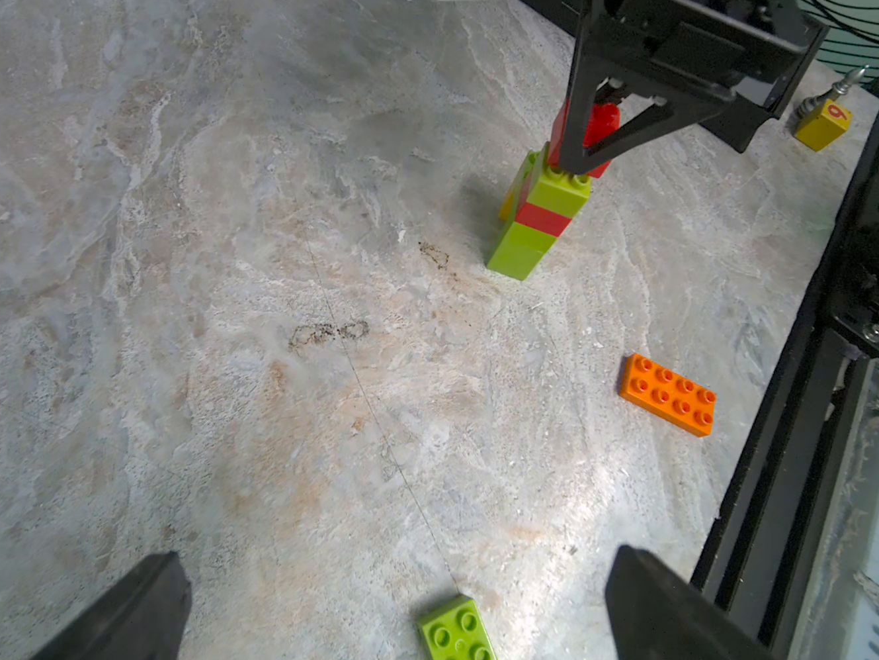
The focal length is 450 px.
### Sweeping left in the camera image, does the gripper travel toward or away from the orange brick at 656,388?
away from

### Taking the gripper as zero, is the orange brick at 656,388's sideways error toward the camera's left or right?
right

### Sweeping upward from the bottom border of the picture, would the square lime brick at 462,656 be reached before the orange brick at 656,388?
yes

